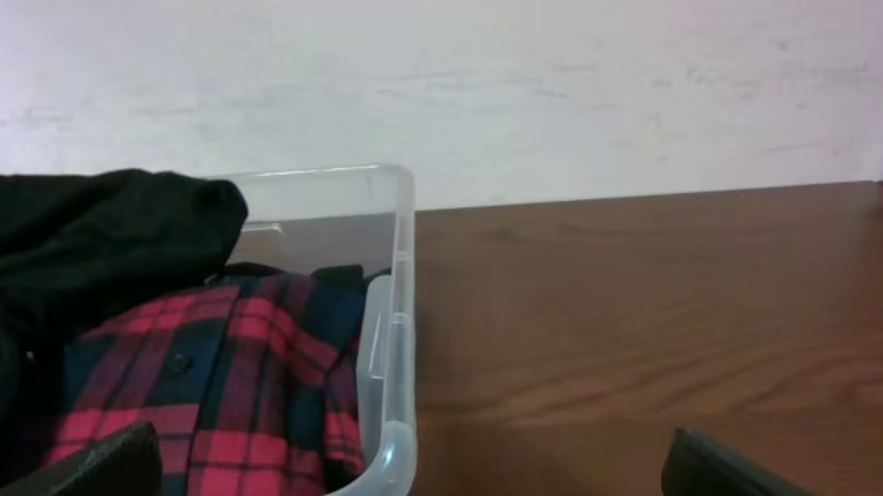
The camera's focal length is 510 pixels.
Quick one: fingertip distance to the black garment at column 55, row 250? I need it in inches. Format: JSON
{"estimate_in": 10.4}
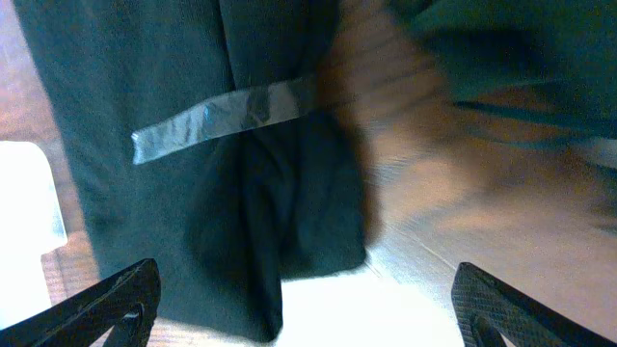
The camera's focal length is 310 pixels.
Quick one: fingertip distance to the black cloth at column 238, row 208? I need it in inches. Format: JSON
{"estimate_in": 2.1}
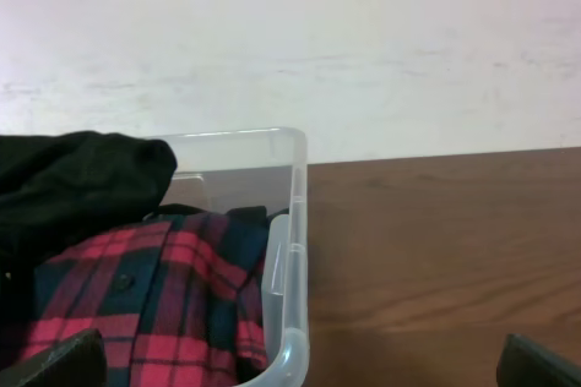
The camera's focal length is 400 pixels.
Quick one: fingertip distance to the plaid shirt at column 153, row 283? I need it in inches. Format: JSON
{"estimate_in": 5.9}
